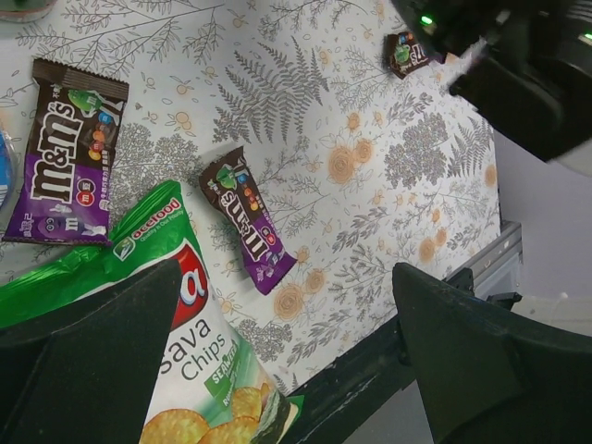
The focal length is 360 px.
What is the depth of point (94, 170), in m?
0.264
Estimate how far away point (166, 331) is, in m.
0.135
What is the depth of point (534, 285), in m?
0.749
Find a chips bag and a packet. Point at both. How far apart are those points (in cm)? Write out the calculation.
Chips bag: at (215, 395), depth ≈ 26.6 cm
Packet: at (62, 203), depth ≈ 24.4 cm
Offset across the image ≈ 17.2 cm
Depth offset = 26.6 - 24.4 = 2.2 cm
Total distance = √(offset across the image² + depth offset²) = √(17.2² + 2.2²) = 17.3 cm
